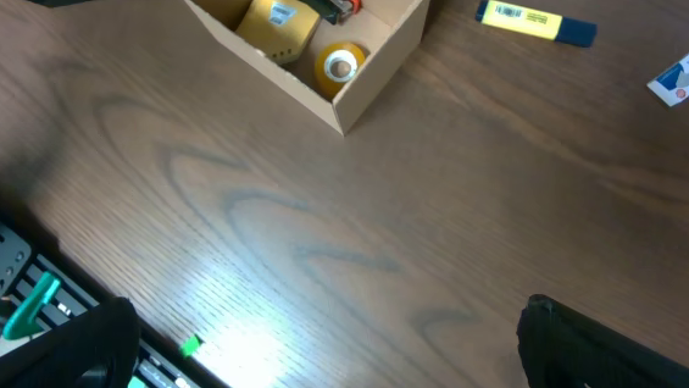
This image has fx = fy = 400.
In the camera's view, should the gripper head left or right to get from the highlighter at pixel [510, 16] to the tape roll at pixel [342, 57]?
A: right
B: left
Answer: B: left
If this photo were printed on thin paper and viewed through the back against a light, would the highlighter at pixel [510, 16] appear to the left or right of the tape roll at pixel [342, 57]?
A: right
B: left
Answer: B: left
